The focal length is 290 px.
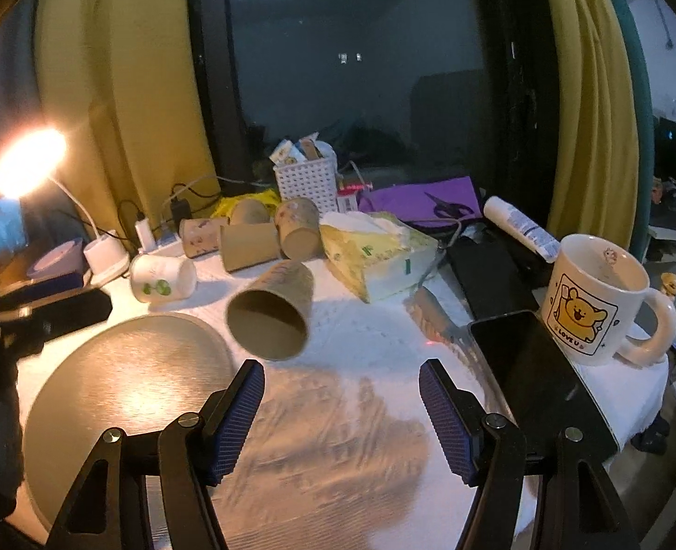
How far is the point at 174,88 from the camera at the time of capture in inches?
15.01

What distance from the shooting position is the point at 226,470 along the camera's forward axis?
2.70 inches

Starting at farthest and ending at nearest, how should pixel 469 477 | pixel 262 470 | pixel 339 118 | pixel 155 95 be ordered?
pixel 339 118
pixel 155 95
pixel 262 470
pixel 469 477

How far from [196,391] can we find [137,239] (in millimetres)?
462

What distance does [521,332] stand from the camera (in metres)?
0.21

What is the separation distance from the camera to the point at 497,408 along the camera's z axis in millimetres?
168

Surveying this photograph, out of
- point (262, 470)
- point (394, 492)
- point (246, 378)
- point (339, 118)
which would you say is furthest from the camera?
point (339, 118)

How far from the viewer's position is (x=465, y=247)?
0.31m

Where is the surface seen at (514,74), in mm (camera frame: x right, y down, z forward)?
(528, -614, 584)

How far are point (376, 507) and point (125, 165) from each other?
0.67 m

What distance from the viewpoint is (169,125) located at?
1.383 feet

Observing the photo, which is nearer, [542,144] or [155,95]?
[155,95]

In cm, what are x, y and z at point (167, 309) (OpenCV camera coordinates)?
(-23.4, 4.5, 34.2)

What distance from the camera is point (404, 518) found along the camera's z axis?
0.393 feet

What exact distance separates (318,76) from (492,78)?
1.980 feet

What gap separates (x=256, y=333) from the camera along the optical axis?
0.26 metres

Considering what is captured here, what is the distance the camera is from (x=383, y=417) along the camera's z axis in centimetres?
18.5

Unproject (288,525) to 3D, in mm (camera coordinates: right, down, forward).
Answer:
(-31, 151, 122)

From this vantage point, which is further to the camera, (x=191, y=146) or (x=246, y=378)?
(x=191, y=146)

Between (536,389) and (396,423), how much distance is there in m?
0.11

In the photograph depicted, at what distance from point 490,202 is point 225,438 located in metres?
0.38

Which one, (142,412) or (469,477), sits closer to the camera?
(469,477)

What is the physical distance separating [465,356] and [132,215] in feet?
2.09
